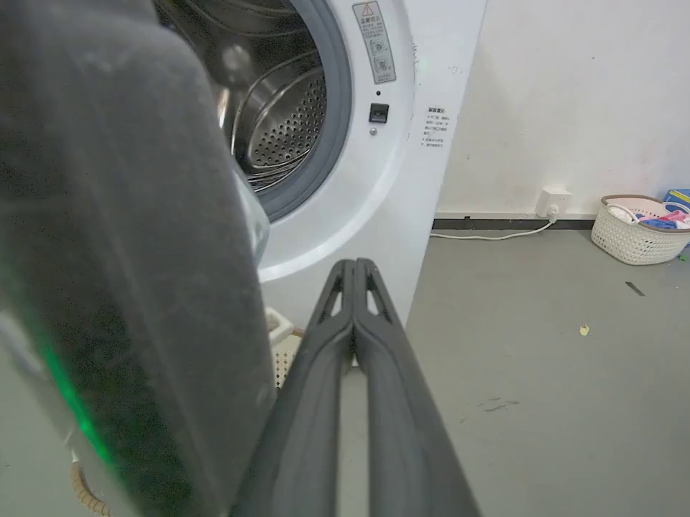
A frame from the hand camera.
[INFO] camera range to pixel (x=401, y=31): 35.6 cm
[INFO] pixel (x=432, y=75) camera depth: 37.6 cm
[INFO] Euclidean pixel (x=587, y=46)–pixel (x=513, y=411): 95.1 cm
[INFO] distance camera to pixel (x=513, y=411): 63.7 cm
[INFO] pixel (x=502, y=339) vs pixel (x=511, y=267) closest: pixel (x=502, y=339)
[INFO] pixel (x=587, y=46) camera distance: 87.2 cm
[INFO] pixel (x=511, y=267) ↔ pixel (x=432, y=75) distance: 78.2 cm
